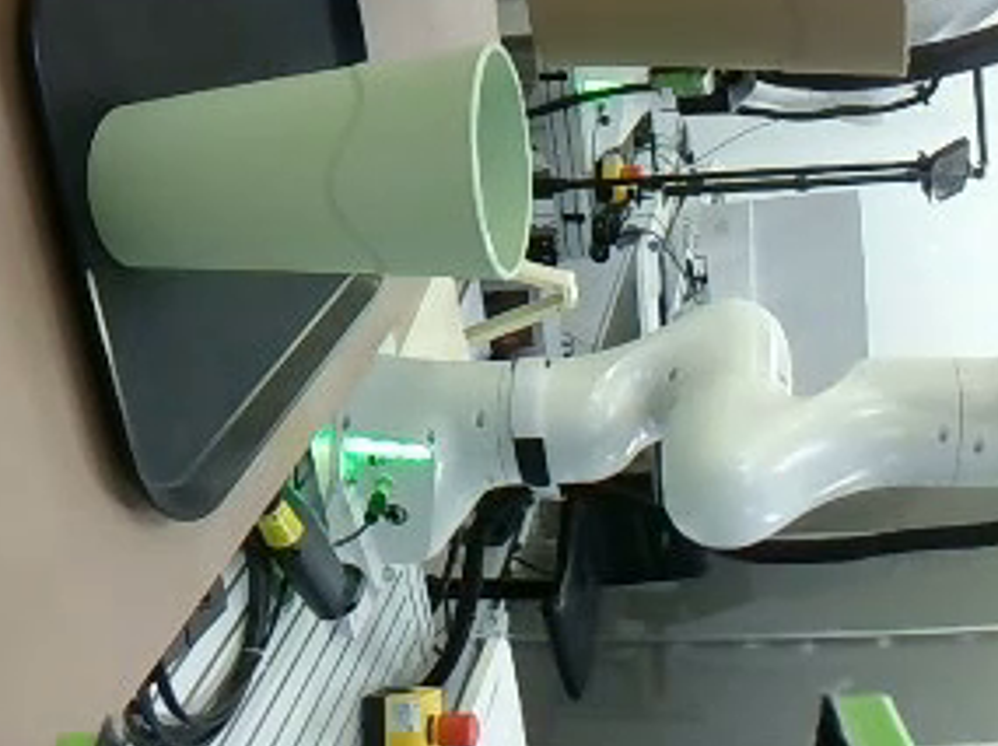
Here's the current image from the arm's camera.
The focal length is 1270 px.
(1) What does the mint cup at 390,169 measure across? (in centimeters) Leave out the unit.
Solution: 7.0
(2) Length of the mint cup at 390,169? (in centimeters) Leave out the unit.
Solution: 16.8
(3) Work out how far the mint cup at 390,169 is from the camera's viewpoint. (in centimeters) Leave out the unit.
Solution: 41.7
